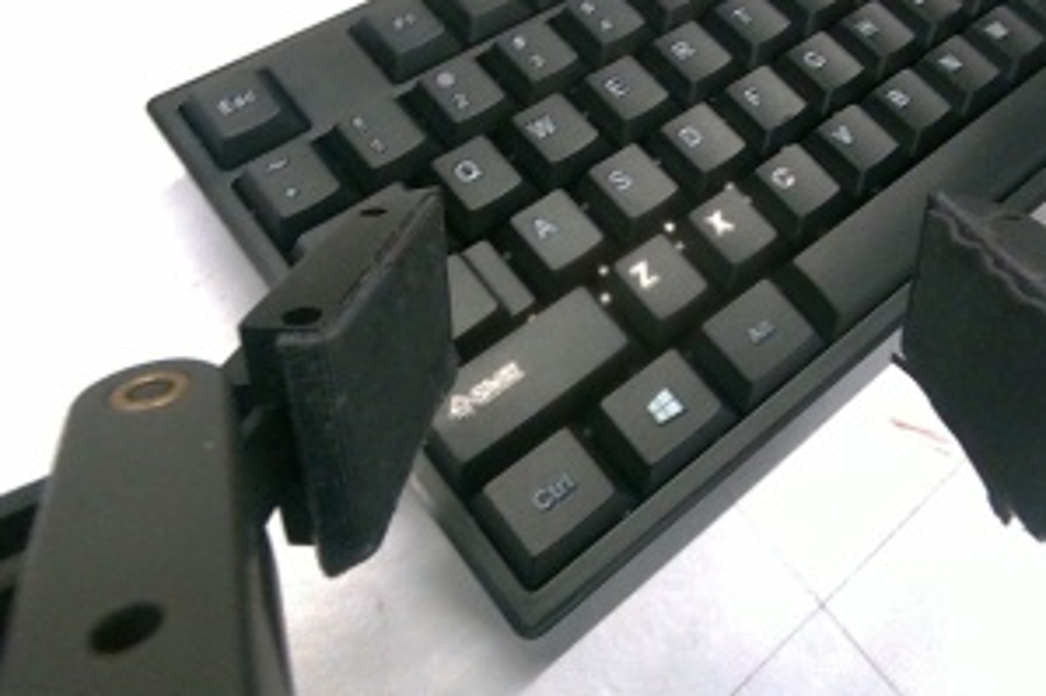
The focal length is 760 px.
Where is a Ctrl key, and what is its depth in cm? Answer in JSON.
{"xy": [550, 501], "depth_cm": 12.2}
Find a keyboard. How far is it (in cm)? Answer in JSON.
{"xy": [687, 89], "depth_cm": 16.3}
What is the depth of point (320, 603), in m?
0.127
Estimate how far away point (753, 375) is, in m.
0.135
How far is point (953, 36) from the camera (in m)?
0.185
